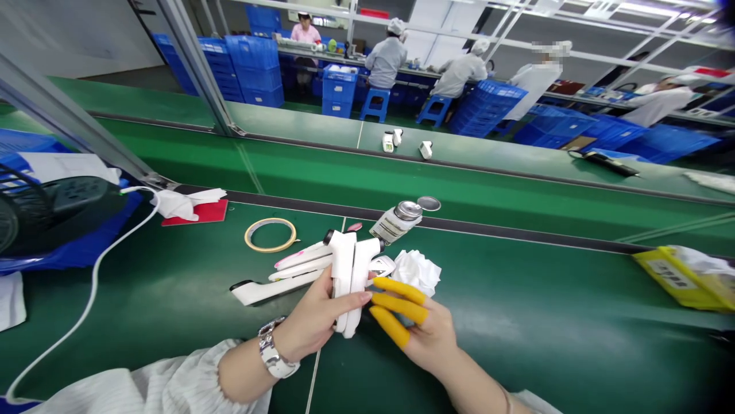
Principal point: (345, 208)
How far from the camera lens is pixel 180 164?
634 millimetres

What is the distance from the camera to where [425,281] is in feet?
1.010

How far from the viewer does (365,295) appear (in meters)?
0.203

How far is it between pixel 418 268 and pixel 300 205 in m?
0.281

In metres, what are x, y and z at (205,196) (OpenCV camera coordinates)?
(-0.297, -0.035, 0.382)

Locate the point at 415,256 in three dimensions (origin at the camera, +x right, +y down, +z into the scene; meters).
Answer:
(0.134, 0.121, 0.341)

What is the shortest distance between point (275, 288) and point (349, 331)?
0.121 meters

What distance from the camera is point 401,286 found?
0.207 meters

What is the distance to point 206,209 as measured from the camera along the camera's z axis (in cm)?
36.5

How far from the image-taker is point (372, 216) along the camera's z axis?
15.10 inches

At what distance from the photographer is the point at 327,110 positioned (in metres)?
2.482

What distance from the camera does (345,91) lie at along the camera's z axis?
2.205 metres

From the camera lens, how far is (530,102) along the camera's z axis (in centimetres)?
238.3

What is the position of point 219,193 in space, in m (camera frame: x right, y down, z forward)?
(-0.276, -0.045, 0.394)
